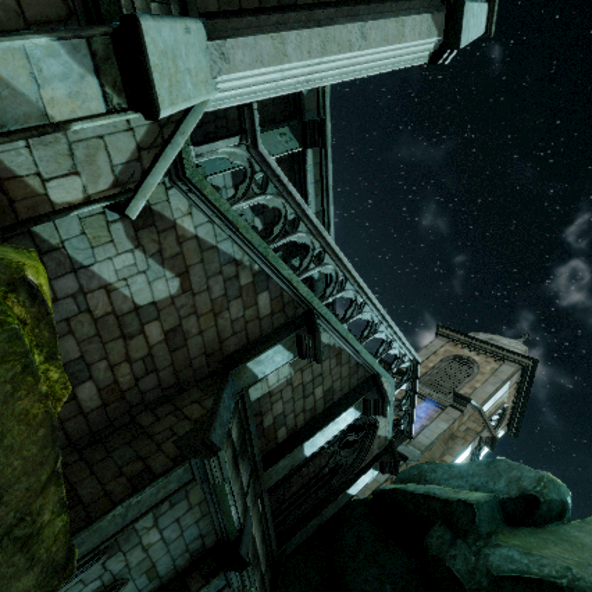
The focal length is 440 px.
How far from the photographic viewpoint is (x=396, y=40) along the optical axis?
775cm

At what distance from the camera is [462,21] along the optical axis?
833cm

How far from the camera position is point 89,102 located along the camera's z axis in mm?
4051

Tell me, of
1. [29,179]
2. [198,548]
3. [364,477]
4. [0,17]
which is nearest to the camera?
[0,17]

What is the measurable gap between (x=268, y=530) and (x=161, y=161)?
8.98 meters

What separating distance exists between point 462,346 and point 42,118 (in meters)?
26.1

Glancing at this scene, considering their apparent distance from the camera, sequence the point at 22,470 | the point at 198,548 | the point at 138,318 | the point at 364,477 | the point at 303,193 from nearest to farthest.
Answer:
the point at 22,470
the point at 138,318
the point at 198,548
the point at 303,193
the point at 364,477

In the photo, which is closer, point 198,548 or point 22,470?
point 22,470

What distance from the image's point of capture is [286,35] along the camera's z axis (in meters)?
6.21

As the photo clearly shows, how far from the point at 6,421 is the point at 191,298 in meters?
5.24

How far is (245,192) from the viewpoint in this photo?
7.58 m

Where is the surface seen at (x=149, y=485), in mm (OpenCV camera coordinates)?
(-2086, 2696, 5907)

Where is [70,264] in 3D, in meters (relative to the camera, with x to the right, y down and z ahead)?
(-3.08, -0.41, 5.92)

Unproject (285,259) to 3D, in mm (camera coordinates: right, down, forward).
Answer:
(-330, -935, 12255)

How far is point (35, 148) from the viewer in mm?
4698

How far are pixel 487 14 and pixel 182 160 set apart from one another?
11.6 meters

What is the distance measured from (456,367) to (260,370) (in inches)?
755

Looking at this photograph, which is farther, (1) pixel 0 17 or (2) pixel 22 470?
(1) pixel 0 17

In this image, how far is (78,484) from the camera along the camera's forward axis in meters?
5.96

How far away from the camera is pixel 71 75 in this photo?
3900 millimetres

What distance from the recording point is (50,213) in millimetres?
4945

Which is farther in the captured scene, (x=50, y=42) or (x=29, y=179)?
(x=29, y=179)

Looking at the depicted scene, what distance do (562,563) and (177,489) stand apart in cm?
706
